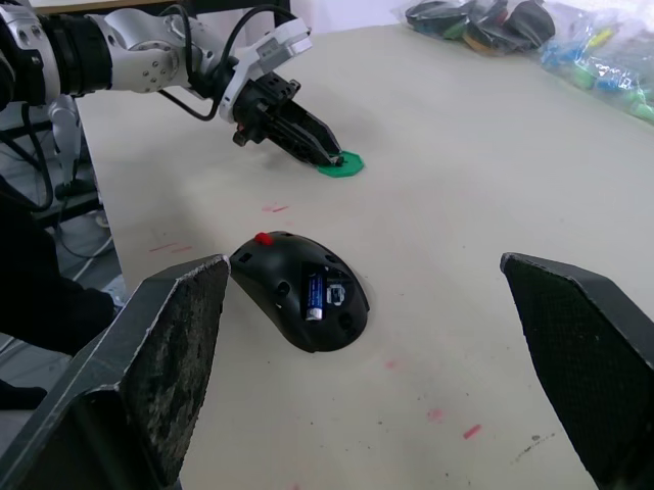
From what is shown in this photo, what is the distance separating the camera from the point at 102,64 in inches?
12.94

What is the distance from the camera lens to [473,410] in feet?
0.684

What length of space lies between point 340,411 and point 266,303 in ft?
0.264

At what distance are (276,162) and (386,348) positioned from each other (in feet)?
0.784

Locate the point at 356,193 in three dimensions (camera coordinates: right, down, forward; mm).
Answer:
(29, -43, 366)

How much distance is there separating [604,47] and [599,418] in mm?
701

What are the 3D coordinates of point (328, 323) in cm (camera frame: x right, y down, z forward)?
(0.3, 4.9, 23.5)

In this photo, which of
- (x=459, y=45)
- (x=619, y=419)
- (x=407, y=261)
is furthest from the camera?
(x=459, y=45)

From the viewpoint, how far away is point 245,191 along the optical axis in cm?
36.9

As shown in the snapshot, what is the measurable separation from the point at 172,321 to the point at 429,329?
209mm

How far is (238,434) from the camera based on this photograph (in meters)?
0.201

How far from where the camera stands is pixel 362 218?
13.24 inches

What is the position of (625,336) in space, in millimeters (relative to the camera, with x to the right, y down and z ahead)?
(48, 15, 62)

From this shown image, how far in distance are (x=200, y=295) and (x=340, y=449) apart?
149 millimetres

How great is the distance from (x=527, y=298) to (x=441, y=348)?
158mm

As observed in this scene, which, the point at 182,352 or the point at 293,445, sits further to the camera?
the point at 293,445

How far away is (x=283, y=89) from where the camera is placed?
0.375 meters

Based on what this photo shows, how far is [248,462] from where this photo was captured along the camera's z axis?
190 mm

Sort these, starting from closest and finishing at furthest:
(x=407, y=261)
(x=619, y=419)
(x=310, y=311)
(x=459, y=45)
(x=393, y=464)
(x=619, y=419) → (x=393, y=464) → (x=310, y=311) → (x=407, y=261) → (x=459, y=45)

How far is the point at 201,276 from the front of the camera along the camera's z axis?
0.085 m

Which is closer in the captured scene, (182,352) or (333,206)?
(182,352)

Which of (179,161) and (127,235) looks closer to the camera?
(127,235)

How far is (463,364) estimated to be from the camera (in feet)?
0.754
